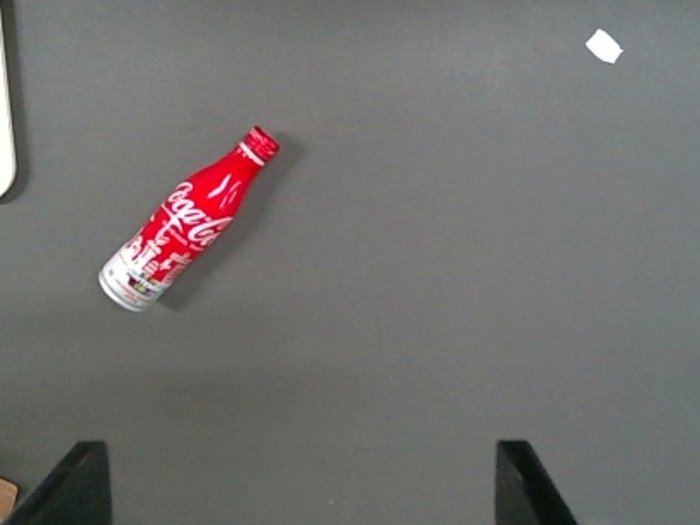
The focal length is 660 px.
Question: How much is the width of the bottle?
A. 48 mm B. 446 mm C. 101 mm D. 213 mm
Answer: A. 48 mm

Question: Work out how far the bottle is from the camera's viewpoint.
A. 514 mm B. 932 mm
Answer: A. 514 mm

